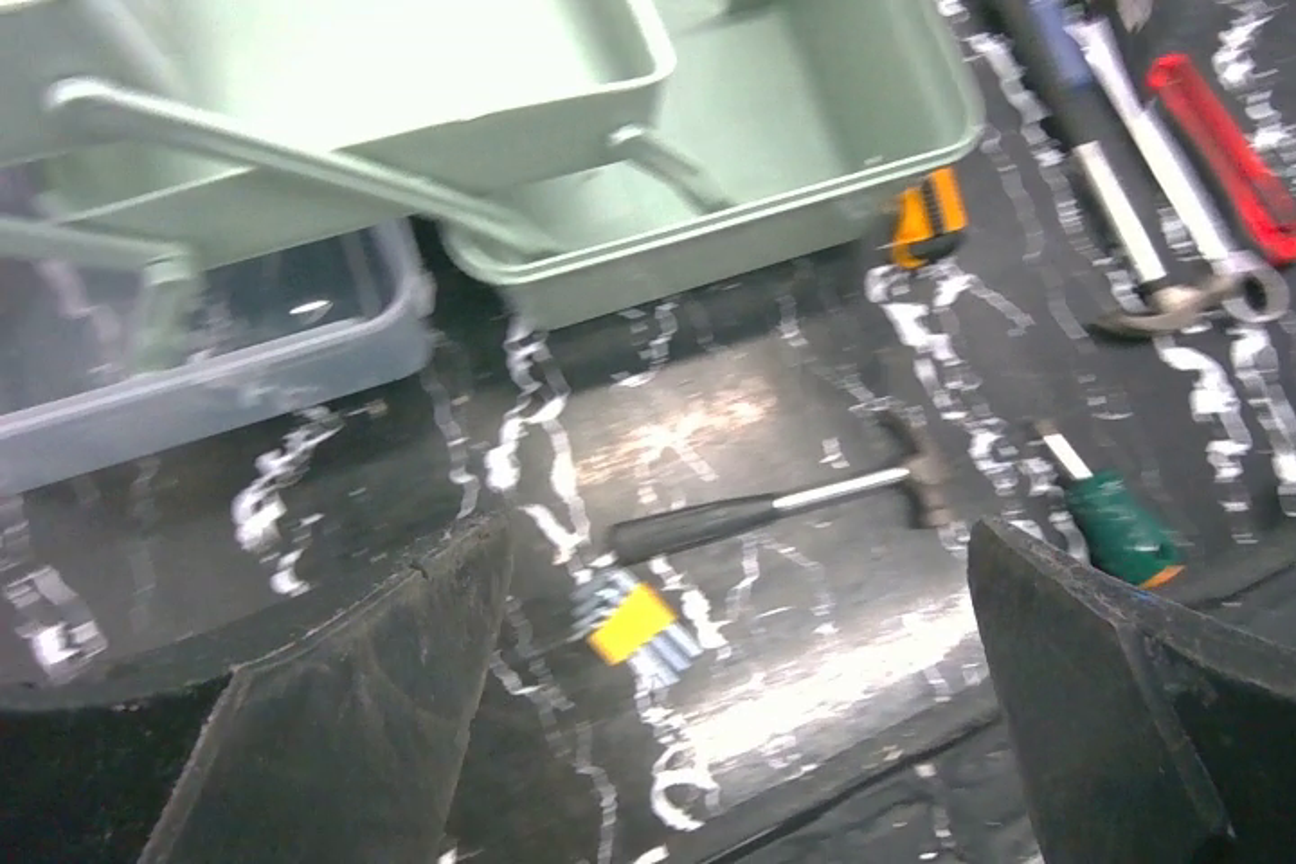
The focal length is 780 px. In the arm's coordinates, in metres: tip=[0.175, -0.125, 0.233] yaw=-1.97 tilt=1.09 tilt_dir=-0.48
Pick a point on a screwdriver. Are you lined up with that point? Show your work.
Screwdriver: pixel (1131, 549)
Going straight down, the gripper lands at: (668, 573)
Gap right in the image ≈ 0.225 m
Gap up in the image ≈ 0.011 m
Image right, in the arm's axes = (cos(yaw), sin(yaw)) = (cos(-1.97), sin(-1.97)) = (-0.389, -0.921)
Image up, in the arm's axes = (-sin(yaw), cos(yaw)) = (0.921, -0.389)
Move = gap right · image right + gap up · image up = 0.225 · (-0.389, -0.921) + 0.011 · (0.921, -0.389) = (-0.077, -0.212) m
Target = tip + move = (0.175, -0.125) + (-0.077, -0.212) = (0.098, -0.337) m
Length of the move = √((-0.077)² + (-0.212)²) = 0.226 m
Lined up (within 0.02 m)? 0.226 ≥ 0.02, so no
